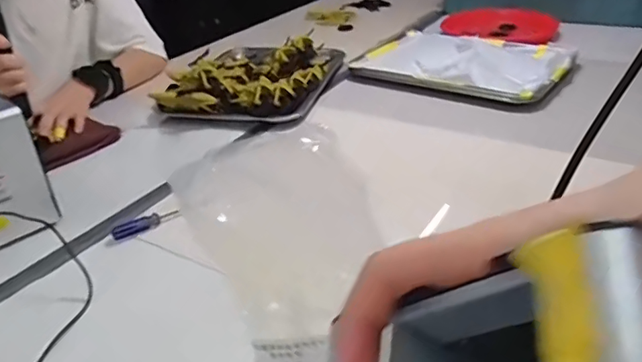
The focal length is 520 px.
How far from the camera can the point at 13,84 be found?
0.661m

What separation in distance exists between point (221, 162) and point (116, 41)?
2.559ft

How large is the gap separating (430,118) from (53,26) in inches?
26.06

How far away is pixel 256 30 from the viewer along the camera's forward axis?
4.207 ft

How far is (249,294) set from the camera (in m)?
0.328

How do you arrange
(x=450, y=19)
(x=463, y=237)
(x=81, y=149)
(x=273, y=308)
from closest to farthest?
(x=463, y=237) → (x=273, y=308) → (x=81, y=149) → (x=450, y=19)

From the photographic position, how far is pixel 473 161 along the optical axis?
0.690 metres

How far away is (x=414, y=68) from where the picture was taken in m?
0.932

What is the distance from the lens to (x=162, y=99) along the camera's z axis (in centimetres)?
79.9

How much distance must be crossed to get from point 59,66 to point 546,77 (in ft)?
2.695

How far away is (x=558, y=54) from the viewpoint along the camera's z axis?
88.2cm

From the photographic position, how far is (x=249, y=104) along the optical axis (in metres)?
0.785

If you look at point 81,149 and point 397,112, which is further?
point 397,112

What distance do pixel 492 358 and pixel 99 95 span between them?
83.9cm

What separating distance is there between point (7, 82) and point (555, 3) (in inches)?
42.14

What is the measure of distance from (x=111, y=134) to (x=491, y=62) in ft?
2.102

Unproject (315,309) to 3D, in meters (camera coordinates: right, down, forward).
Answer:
(-0.003, 0.079, 0.321)

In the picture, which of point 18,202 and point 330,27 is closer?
point 18,202

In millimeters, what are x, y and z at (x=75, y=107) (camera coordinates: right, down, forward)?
(-406, -120, 865)

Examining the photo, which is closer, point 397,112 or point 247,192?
point 247,192

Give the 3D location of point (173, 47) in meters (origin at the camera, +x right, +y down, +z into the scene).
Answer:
(-0.646, -0.585, 2.297)

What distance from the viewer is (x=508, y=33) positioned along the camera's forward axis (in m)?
1.087

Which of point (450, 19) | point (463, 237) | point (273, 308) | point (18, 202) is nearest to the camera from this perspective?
point (463, 237)
